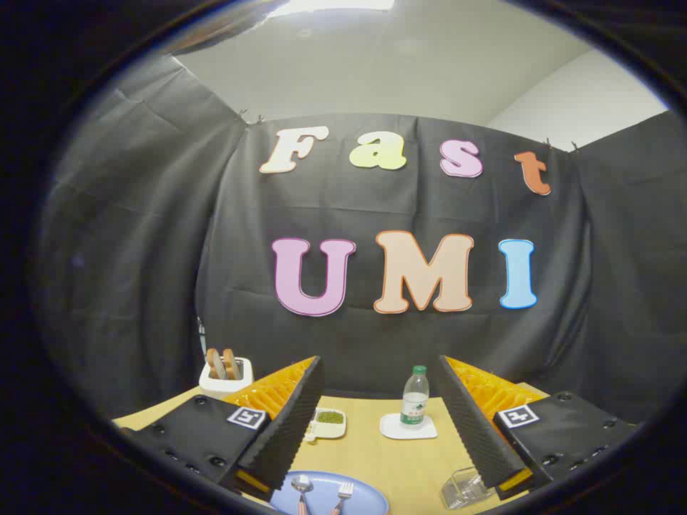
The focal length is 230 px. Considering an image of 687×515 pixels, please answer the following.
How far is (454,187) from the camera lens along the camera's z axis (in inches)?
30.59

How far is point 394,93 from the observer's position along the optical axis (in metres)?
1.31

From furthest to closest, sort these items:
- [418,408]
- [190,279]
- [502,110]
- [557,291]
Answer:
1. [502,110]
2. [190,279]
3. [557,291]
4. [418,408]

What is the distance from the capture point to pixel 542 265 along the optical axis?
0.65m

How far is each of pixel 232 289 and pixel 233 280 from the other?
4.0cm

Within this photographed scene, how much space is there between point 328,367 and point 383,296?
0.34m

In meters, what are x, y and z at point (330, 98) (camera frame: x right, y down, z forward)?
(-0.171, -1.382, 1.387)

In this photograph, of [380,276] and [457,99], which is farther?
[457,99]

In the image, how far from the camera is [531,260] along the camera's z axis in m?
0.67

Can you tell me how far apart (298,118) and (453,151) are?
0.80m

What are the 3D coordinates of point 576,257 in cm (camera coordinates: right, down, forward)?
(92.6, -1.7, 59.5)

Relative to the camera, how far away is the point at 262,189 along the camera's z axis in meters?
0.92

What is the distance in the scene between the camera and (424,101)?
133.4 centimetres

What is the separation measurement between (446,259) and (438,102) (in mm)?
1560

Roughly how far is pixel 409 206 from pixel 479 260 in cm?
33.0

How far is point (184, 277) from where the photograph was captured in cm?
82.9

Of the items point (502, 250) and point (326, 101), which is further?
point (326, 101)

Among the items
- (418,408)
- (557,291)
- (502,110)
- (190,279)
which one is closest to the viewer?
(418,408)

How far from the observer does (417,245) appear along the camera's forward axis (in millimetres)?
752

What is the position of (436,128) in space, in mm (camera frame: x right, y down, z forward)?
(389, -689, 856)

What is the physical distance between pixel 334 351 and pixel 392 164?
81.4cm

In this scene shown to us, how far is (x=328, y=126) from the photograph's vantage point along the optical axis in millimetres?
951

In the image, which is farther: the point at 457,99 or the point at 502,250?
the point at 457,99
